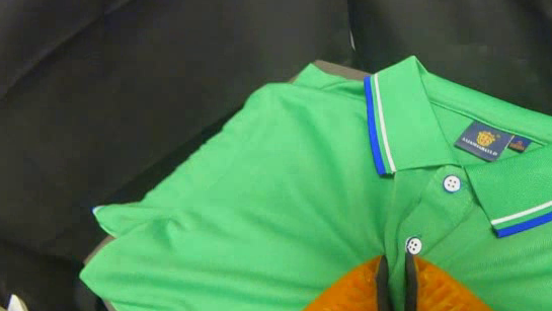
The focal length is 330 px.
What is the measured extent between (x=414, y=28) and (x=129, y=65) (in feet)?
2.050

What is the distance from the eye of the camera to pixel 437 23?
0.629 metres

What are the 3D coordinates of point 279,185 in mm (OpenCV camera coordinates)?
(1, 22, 214)

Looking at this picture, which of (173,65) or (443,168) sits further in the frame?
(173,65)

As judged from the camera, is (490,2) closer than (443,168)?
No

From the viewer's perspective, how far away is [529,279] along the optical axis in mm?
109

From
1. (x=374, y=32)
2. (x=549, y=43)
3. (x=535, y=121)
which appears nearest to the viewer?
(x=535, y=121)

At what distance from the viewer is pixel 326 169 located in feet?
0.685

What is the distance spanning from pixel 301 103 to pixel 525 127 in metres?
0.164

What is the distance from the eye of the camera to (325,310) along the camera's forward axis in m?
0.102

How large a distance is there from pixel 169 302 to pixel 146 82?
0.507m

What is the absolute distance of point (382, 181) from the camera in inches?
7.38

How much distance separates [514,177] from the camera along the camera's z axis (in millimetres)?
141

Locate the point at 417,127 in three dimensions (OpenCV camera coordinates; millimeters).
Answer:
(87, -20, 190)

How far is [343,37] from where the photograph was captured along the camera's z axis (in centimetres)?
71.3

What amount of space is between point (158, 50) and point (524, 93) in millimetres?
803

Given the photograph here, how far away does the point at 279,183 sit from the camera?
21.6 cm
